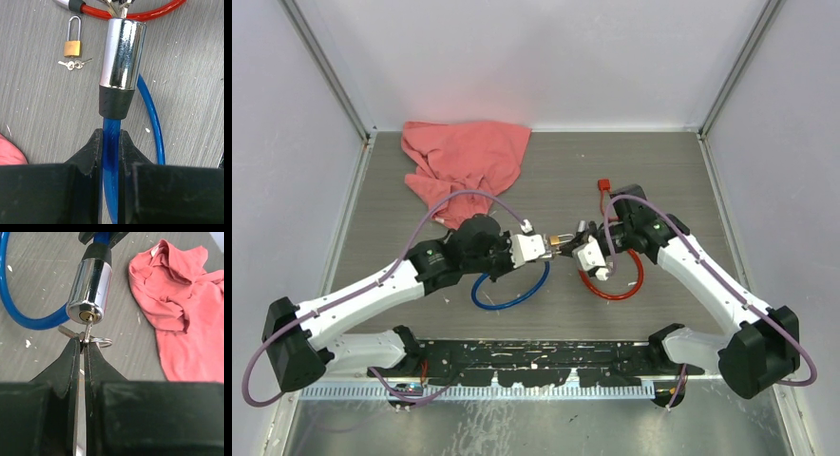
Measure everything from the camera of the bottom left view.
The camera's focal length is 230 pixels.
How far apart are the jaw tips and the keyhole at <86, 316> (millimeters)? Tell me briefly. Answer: From the fingertips, the distance to the keyhole at <86, 316> comes to 19 millimeters.
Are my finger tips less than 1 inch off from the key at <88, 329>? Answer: Yep.
